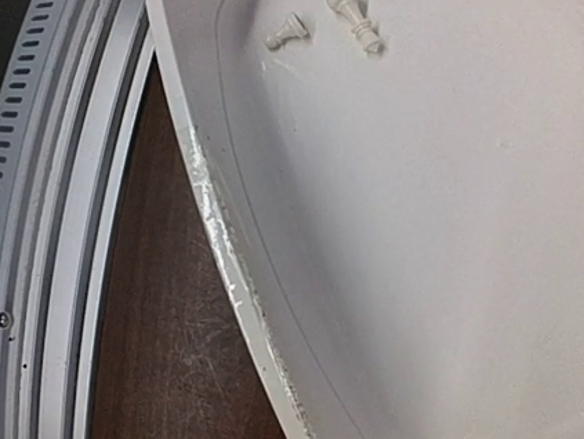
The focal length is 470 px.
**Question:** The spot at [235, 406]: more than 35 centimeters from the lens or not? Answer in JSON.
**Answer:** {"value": false}

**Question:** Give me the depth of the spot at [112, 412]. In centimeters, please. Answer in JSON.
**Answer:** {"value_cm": 25.2}

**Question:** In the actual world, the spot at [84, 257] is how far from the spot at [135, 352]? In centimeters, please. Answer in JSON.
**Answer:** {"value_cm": 6.6}

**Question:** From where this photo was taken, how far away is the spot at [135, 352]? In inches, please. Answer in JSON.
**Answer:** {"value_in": 10.0}

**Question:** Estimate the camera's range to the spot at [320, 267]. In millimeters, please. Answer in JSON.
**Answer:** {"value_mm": 238}

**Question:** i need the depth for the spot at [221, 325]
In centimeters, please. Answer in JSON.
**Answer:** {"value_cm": 24.7}

